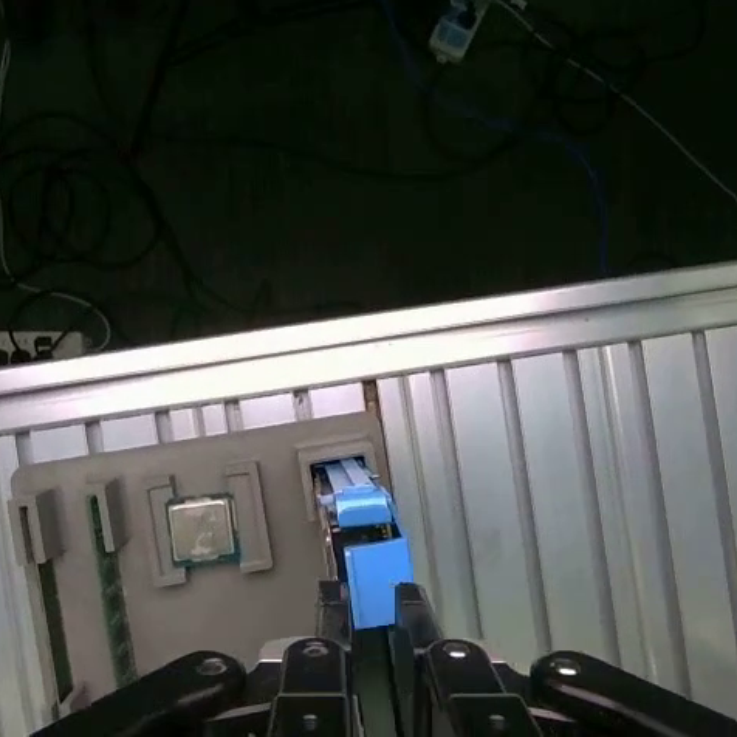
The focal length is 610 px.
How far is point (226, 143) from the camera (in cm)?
118.3
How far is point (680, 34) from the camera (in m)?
1.224
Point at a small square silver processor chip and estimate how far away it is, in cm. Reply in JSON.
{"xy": [203, 534], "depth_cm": 32.7}
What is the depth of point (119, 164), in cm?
117.8
